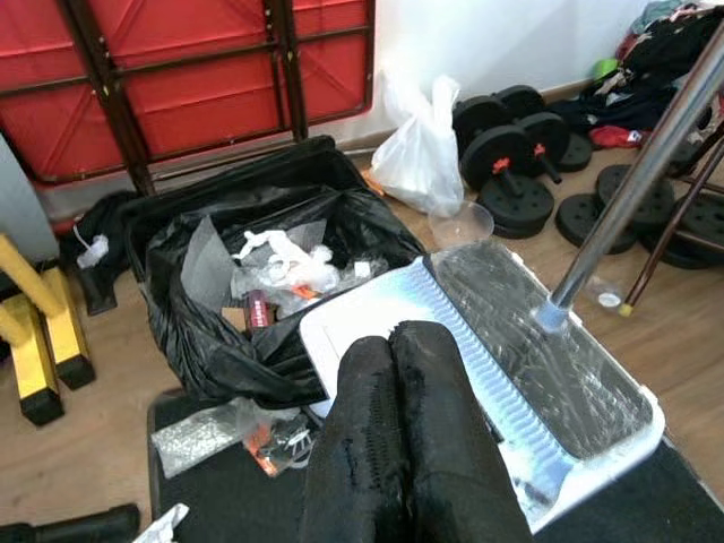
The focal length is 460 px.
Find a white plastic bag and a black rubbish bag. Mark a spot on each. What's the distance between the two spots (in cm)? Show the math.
White plastic bag: pixel (415, 163), depth ≈ 124.6 cm
Black rubbish bag: pixel (306, 183), depth ≈ 98.6 cm
Offset in the image plane ≈ 28.3 cm
Depth offset = 124.6 − 98.6 = 26.0 cm
Total distance = √(offset in the image plane² + depth offset²) = √(28.3² + 26.0²) = 38.4 cm
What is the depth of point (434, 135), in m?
1.198
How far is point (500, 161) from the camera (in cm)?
127.3
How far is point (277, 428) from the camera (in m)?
0.874
